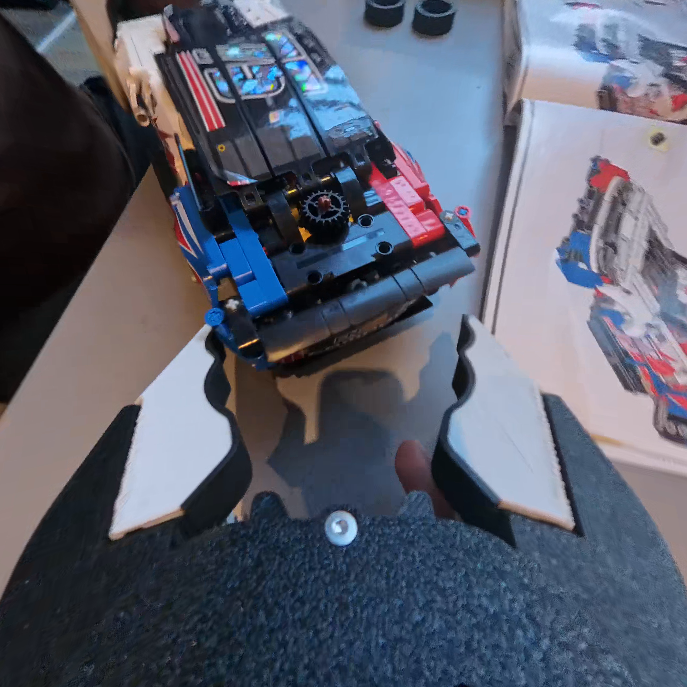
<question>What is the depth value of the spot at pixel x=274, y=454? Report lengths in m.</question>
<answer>0.156 m</answer>
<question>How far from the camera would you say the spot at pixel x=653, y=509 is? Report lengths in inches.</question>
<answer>5.7 in</answer>
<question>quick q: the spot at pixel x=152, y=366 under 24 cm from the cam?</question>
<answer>yes</answer>
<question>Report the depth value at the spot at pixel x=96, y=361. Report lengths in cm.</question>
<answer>17.6 cm</answer>
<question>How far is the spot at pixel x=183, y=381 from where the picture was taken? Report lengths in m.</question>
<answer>0.091 m</answer>
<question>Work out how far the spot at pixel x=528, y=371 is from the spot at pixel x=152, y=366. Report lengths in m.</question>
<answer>0.225 m</answer>
